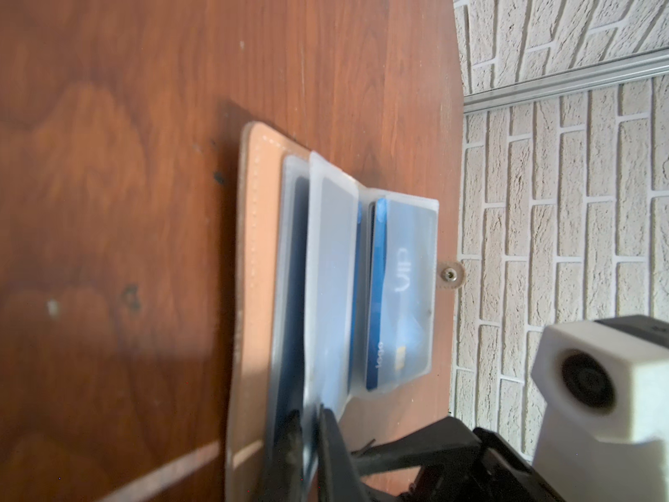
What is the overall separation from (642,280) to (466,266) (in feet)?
1.002

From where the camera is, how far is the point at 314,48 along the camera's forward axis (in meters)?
0.116

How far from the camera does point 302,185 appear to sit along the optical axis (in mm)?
95

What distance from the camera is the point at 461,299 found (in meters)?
0.741

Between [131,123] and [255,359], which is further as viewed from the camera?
[255,359]

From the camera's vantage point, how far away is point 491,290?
0.714 m

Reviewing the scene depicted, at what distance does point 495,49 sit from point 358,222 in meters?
0.675

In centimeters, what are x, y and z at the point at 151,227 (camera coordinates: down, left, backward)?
(-0.5, 4.0, -5.9)

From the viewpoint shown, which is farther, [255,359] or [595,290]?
[595,290]

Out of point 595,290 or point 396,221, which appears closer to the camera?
point 396,221

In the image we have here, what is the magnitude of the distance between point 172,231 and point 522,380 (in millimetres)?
814

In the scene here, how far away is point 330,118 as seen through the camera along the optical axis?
0.421 feet

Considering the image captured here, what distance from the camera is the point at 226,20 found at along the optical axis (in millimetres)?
77

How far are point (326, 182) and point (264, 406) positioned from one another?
0.235ft

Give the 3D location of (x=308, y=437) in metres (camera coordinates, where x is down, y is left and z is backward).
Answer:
(0.056, 0.009, -0.088)

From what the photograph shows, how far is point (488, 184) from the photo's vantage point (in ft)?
2.427

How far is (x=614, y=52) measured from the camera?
0.616m

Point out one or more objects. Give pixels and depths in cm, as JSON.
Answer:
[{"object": "sleeves", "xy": [398, 295], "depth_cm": 15.0}, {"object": "tan card holder", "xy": [259, 261], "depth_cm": 7.7}]
